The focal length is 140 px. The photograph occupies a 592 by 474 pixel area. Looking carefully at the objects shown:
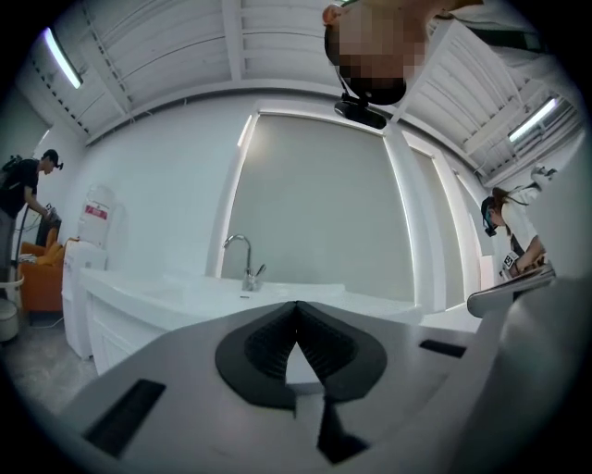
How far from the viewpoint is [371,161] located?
1.20 m

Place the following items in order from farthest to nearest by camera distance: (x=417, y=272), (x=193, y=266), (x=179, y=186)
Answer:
(x=417, y=272) > (x=179, y=186) > (x=193, y=266)

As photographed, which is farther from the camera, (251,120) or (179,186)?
(251,120)

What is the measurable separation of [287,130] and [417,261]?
1707mm

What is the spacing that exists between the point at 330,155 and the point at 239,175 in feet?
2.69

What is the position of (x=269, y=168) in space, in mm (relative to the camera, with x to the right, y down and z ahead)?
(-204, -546, 1052)

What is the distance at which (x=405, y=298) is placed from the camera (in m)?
0.89

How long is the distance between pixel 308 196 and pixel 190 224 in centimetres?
81.8

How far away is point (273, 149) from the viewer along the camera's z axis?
3.639 ft

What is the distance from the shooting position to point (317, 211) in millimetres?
993

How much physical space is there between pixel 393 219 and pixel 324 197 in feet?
2.11

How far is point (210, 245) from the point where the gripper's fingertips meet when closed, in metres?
0.77

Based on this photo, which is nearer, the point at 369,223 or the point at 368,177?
the point at 369,223

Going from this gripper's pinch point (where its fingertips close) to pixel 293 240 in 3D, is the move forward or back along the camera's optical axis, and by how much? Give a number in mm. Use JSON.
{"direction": "forward", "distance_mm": 815}

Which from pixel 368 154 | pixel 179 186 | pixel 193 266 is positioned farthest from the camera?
pixel 368 154

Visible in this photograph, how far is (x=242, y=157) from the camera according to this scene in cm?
104.8

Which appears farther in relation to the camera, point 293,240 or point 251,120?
point 251,120

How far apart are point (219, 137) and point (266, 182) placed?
570 mm

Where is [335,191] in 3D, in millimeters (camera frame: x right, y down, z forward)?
(320, -360, 1054)

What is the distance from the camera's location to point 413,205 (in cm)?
103.8

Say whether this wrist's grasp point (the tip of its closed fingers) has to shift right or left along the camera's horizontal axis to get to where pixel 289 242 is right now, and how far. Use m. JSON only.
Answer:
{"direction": "left", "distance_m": 0.047}

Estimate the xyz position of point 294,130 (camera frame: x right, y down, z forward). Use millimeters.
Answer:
(-4, -1071, 1204)

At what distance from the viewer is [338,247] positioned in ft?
3.08

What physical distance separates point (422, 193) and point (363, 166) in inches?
24.17

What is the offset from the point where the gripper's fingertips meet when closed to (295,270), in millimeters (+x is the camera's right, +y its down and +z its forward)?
(-4, 167, 766)

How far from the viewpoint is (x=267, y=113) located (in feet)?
4.05

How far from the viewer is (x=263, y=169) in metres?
1.05
